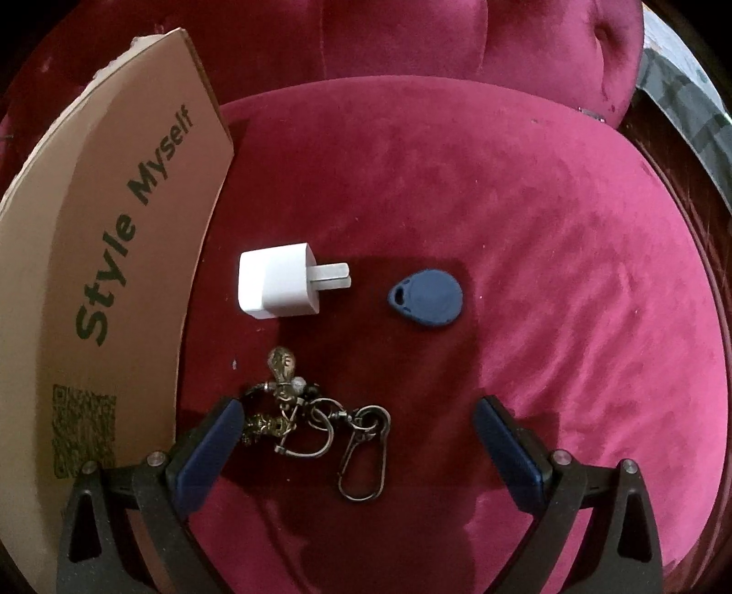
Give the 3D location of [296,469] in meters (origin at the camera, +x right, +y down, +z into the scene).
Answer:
(-0.028, 0.066, 0.107)

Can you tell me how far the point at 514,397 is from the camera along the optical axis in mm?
112

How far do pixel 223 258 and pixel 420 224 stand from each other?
108 millimetres

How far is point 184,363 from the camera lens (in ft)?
0.404

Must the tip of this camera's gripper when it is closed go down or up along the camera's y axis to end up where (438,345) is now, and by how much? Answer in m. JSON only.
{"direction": "up", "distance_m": 0.024}

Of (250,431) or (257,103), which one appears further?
(257,103)

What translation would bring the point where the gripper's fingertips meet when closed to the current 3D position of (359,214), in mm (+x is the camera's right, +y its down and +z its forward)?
(-2, -90, 14)

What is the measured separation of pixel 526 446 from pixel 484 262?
9.1 centimetres

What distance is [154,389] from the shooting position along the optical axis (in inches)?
3.92

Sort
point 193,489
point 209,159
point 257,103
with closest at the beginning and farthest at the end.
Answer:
point 193,489 < point 209,159 < point 257,103

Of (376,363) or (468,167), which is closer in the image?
(376,363)

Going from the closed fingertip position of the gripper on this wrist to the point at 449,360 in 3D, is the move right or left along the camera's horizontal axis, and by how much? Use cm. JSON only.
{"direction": "right", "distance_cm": 3.7}

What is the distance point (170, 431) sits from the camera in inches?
4.17

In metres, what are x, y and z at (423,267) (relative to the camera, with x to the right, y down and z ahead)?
(0.030, -0.023, 0.132)

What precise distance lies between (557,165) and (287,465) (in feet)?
0.849

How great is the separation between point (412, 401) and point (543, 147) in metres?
0.215

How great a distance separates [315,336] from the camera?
12.5cm

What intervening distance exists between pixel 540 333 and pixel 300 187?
0.506 feet

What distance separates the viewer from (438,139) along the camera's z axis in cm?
16.2

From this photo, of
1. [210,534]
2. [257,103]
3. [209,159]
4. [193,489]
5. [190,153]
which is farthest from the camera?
[257,103]

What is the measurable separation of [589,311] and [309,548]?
0.188 meters

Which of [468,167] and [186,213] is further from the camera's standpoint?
[468,167]

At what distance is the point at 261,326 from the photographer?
0.127 m

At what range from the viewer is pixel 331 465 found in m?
0.108

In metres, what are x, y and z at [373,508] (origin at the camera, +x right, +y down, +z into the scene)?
(0.005, 0.082, 0.101)

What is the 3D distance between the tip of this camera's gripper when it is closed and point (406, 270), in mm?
62

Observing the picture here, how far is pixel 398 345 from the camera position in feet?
0.399
